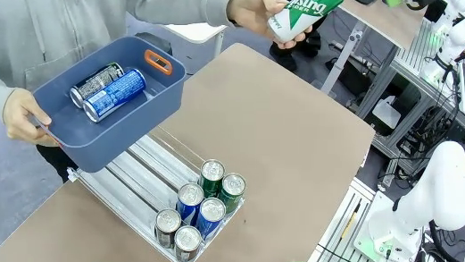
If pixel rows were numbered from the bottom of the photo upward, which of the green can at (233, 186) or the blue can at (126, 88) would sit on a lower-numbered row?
The green can.
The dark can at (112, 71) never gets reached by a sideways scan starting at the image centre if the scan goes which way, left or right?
Right.
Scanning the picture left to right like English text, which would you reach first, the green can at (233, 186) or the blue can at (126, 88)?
The blue can.
